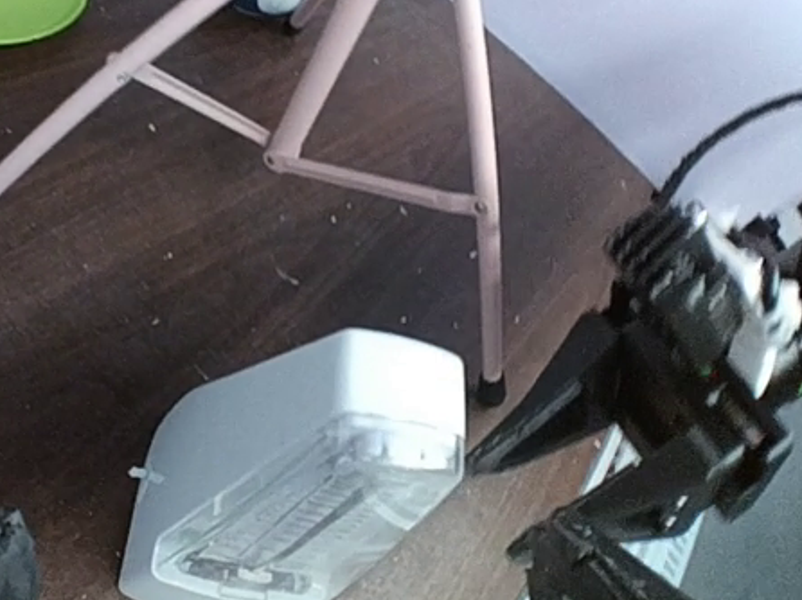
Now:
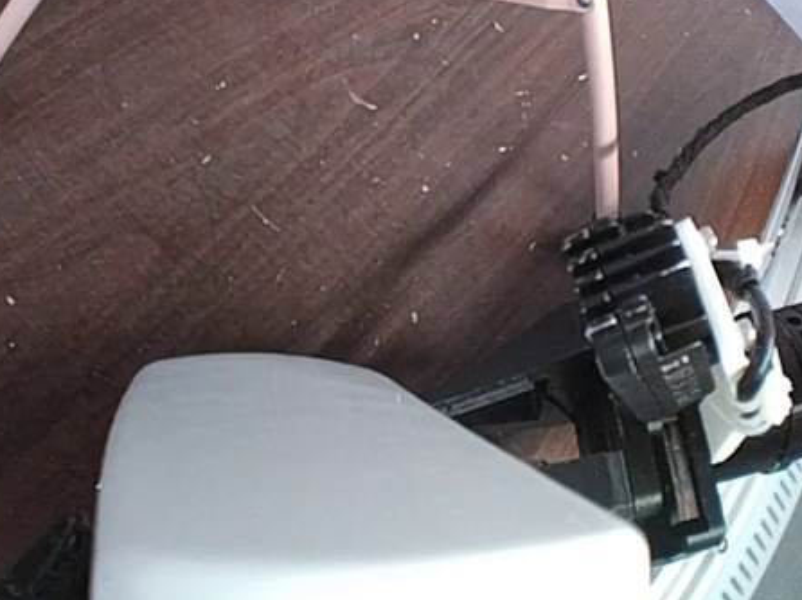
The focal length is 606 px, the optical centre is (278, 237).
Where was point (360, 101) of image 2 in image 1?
[285, 276]
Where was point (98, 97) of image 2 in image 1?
[61, 257]
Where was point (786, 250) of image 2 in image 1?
hidden
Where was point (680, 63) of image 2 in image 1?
[559, 236]
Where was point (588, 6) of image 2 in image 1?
[483, 211]
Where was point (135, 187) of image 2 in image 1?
[94, 341]
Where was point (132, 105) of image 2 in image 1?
[91, 266]
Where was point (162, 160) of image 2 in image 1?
[118, 319]
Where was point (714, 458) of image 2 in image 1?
moved
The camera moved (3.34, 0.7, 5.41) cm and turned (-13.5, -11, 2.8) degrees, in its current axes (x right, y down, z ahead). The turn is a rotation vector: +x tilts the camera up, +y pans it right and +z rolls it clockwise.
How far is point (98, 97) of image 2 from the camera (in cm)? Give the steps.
Same point in image 1: (61, 257)
Lens distortion: too large to triangulate
Estimated depth ≈ 31.4 cm
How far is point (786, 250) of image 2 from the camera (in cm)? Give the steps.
Same point in image 1: hidden, so can't triangulate
Estimated depth ≈ 35.2 cm
